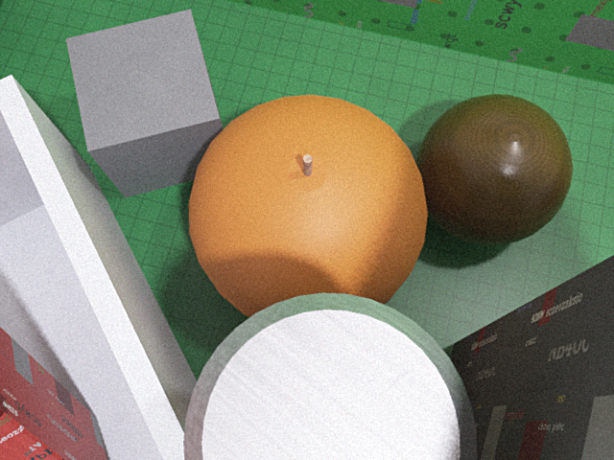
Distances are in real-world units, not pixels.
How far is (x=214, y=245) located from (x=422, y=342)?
9.6 centimetres

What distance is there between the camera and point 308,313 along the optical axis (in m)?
0.116

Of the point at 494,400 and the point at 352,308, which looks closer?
the point at 352,308

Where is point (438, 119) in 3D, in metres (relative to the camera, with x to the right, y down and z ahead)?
(0.049, -0.041, 0.234)

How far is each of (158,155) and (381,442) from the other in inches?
6.29

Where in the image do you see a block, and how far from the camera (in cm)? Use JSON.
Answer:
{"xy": [145, 101], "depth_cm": 22.6}

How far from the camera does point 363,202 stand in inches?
7.36

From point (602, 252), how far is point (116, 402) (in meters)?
0.202

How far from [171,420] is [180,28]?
14.3 cm

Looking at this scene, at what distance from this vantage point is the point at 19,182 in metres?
0.238

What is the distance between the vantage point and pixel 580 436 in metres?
0.106

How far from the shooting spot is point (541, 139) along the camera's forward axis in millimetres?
213

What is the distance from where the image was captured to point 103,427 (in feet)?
0.773

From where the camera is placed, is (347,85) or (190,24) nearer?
(190,24)

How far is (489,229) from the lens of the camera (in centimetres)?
22.2

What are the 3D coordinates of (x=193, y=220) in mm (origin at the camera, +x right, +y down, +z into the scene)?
(-37, -3, 205)

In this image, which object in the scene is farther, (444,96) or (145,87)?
(444,96)

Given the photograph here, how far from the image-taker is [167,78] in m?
0.229
